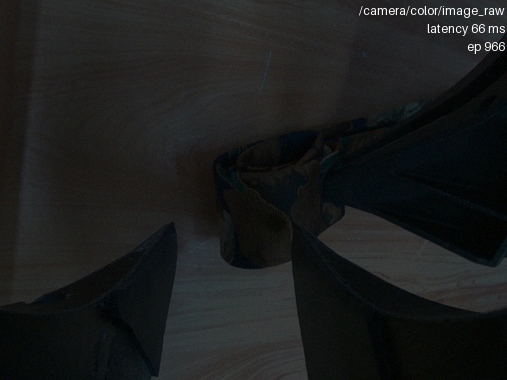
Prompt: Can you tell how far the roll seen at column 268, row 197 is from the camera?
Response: 15.2 centimetres

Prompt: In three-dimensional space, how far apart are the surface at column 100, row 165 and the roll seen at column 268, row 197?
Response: 7.8 centimetres

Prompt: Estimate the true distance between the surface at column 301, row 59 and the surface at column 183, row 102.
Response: 7.3 centimetres

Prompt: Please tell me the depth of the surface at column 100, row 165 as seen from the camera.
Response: 15.3 centimetres

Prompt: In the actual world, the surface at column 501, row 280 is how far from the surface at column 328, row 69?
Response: 31.1 centimetres

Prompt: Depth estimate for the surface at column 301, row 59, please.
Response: 19.2 centimetres

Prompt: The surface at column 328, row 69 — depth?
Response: 20.2 centimetres

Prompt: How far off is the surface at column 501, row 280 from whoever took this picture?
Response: 36.0 centimetres

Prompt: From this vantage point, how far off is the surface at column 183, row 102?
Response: 16.6 centimetres

